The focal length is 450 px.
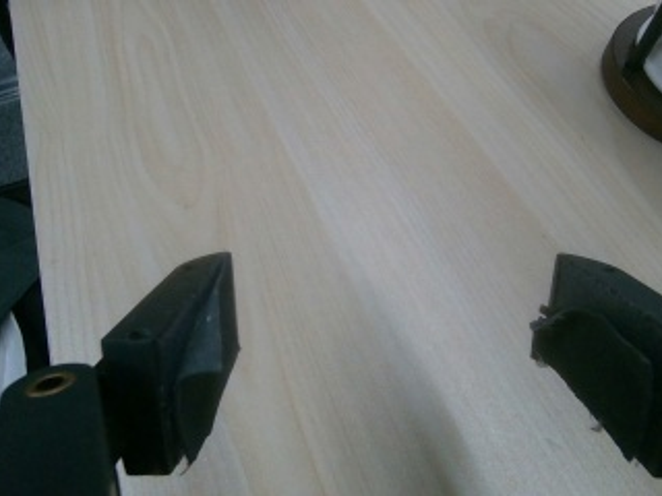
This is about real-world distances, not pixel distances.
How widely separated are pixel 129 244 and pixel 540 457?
0.167 m

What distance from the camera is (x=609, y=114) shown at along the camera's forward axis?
0.685ft

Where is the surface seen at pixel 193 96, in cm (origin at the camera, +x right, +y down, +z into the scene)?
(-6.8, -7.6, 22.5)

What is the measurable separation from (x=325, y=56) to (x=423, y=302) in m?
0.146

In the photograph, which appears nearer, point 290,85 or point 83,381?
point 83,381

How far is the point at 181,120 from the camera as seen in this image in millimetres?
217

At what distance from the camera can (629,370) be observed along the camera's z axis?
2.79 inches

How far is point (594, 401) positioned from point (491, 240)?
102 millimetres

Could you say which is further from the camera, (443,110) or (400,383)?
(443,110)

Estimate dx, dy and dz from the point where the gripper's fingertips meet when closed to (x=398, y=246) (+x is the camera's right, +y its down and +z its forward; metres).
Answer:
(0.013, -0.007, 0.065)

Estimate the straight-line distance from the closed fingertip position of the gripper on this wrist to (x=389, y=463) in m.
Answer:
0.066

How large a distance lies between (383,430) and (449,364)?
0.104ft

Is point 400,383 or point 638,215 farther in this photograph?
point 638,215

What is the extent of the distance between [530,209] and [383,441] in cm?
11.0

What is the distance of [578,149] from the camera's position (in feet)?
0.651

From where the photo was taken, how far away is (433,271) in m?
0.171

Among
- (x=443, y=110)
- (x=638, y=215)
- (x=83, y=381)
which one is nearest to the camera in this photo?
(x=83, y=381)

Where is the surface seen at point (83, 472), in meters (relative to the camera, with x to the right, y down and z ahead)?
(-0.026, 0.024, 0.048)

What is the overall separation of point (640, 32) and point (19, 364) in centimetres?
37.6

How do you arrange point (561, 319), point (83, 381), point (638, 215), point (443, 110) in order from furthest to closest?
point (443, 110) > point (638, 215) > point (561, 319) > point (83, 381)

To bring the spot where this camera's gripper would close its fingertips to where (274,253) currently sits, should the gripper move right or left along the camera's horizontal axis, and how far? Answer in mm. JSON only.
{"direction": "left", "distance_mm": 35}

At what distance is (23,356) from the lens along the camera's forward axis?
0.269m

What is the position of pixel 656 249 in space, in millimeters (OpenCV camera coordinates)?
(129, 0, 171)

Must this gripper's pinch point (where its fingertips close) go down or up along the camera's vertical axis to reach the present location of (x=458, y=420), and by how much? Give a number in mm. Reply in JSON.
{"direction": "down", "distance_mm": 49}

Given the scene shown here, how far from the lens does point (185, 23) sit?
256mm

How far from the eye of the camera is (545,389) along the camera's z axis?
147 millimetres

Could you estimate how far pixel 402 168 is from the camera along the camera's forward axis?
19.7cm
